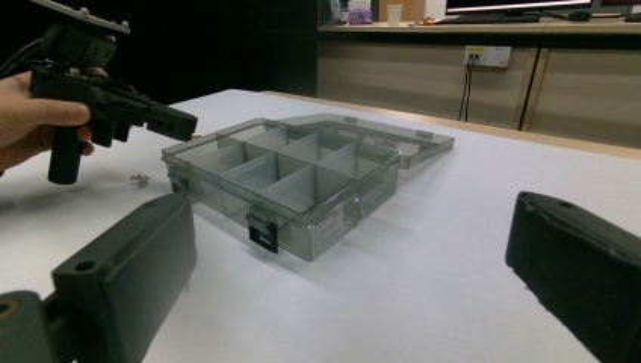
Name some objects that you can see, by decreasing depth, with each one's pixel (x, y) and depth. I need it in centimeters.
- purple tissue box: [359, 15]; 182.1 cm
- white power outlet: [478, 52]; 134.2 cm
- white power outlet: [495, 56]; 131.5 cm
- small metal screw: [141, 180]; 34.7 cm
- clear plastic compartment box: [298, 186]; 26.1 cm

